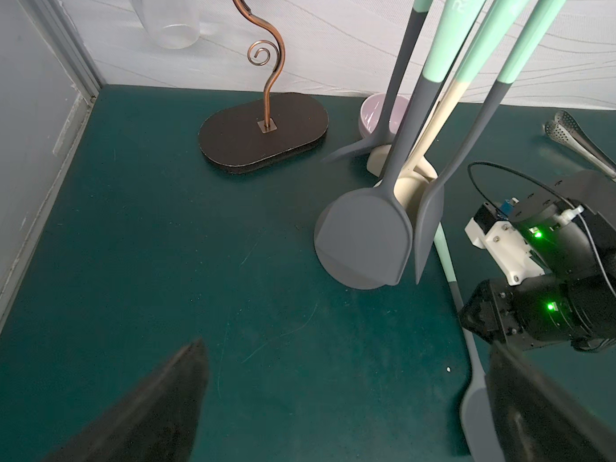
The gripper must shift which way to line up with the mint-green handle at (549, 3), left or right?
Right.
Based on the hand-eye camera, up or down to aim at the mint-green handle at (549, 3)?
Up.
